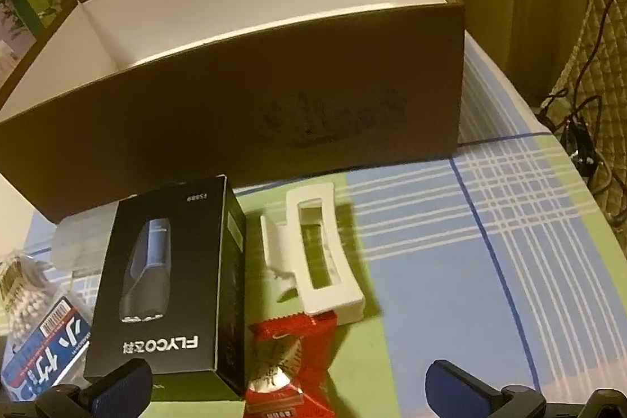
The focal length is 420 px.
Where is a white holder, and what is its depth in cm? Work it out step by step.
Location: (282, 239)
Edge pixels: (269, 269), (343, 249)
Size in the image = √((343 - 269)² + (269 - 249)²) = 77 px
Physical size ≈ 4.1 cm
Distance = focal length × physical size / size in the image = 420 × 4.1 / 77 = 22.4 cm
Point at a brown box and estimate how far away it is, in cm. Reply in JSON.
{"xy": [294, 49], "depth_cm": 20.0}
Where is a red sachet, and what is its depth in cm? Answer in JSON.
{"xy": [288, 404], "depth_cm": 18.9}
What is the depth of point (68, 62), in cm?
35.8
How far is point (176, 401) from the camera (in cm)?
23.1
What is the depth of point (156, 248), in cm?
23.6
